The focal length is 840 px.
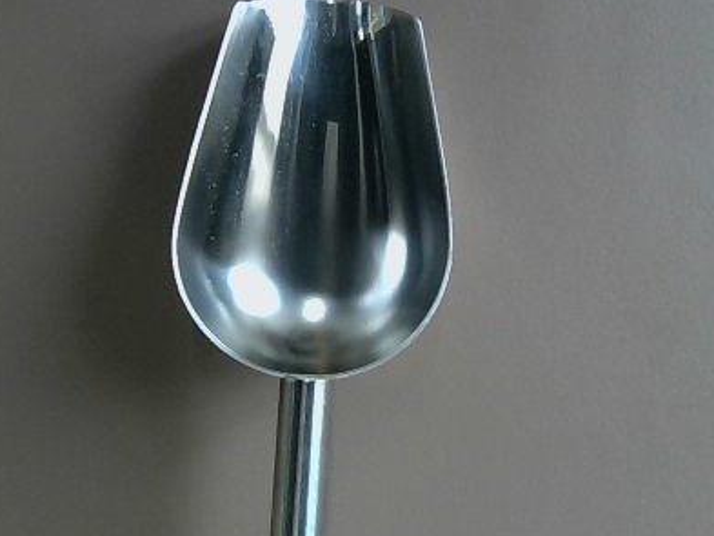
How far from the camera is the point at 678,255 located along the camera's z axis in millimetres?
333

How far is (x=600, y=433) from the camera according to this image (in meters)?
0.336

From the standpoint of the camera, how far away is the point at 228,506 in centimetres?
33.5

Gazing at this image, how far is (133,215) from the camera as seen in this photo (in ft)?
1.082

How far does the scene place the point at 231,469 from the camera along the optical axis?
0.335 m

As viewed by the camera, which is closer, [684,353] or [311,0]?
[311,0]

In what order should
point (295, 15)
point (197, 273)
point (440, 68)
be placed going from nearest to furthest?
point (197, 273), point (295, 15), point (440, 68)

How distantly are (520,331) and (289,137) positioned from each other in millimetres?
120

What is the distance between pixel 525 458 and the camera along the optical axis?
336 millimetres

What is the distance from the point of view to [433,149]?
0.971 feet

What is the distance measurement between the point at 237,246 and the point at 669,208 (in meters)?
0.172

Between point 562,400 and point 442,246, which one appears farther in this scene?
point 562,400

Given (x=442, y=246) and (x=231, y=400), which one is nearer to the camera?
(x=442, y=246)

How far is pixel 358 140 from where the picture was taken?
0.983 feet

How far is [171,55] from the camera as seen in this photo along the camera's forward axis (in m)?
0.327

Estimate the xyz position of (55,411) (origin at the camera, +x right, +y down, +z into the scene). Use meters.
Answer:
(-0.119, 0.056, 0.333)

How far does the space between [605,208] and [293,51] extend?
136 millimetres

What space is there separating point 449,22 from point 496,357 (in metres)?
0.133

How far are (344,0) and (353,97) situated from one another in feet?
0.134

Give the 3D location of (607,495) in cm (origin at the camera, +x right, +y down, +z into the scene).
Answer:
(10.1, 9.1, 33.7)

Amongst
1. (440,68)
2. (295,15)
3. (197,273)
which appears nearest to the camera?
(197,273)

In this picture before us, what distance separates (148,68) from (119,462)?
15.5cm

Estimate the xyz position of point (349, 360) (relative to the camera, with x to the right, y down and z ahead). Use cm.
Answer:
(-0.2, 3.1, 27.9)
